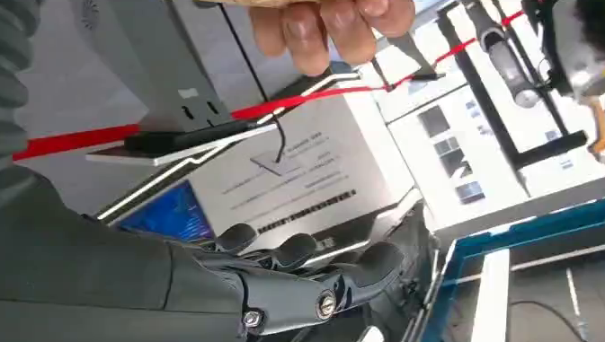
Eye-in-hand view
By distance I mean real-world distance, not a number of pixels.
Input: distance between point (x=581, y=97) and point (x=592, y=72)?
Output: 0.11 m.
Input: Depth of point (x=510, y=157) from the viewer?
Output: 5.03 m.
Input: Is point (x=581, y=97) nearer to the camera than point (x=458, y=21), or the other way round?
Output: Point (x=581, y=97).
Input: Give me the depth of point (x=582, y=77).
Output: 1.46 m.
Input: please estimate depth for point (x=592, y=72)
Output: 1.43 m.
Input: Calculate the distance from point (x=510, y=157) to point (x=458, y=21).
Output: 1.89 m.
